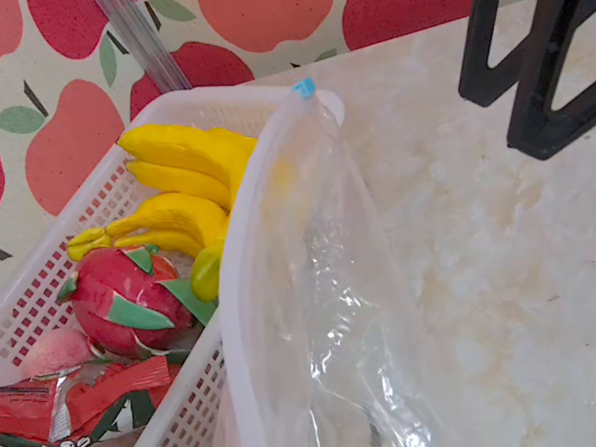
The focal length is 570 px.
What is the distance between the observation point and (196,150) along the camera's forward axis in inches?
20.13

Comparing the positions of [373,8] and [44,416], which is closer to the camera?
[44,416]

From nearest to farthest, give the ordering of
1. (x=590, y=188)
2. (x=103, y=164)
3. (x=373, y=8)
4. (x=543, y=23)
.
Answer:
(x=543, y=23)
(x=590, y=188)
(x=103, y=164)
(x=373, y=8)

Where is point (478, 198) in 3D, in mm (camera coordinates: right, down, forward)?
(147, -20, 480)

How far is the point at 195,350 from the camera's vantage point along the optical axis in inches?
14.51

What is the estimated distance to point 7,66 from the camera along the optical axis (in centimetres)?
63.3

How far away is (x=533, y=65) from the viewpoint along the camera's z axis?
0.688ft

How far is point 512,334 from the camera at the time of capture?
398 millimetres

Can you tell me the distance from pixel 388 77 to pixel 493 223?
237 millimetres

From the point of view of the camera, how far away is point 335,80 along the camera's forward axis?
26.57 inches

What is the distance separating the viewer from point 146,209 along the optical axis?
555 millimetres

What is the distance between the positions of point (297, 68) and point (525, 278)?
0.493 metres

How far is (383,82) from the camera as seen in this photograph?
2.071 feet

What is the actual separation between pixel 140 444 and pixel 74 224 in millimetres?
277

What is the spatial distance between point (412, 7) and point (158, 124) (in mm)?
346

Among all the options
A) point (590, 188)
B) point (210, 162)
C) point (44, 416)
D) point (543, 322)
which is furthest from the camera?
point (210, 162)

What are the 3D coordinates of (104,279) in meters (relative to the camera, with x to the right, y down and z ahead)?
(-0.167, 0.045, 0.476)

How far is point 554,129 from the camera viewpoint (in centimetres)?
22.4

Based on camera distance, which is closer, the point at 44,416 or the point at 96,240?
the point at 44,416

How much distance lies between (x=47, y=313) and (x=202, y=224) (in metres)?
0.179

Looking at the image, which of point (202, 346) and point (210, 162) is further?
point (210, 162)

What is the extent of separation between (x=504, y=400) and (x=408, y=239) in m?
0.151

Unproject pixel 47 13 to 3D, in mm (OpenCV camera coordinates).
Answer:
(-317, -249, 694)
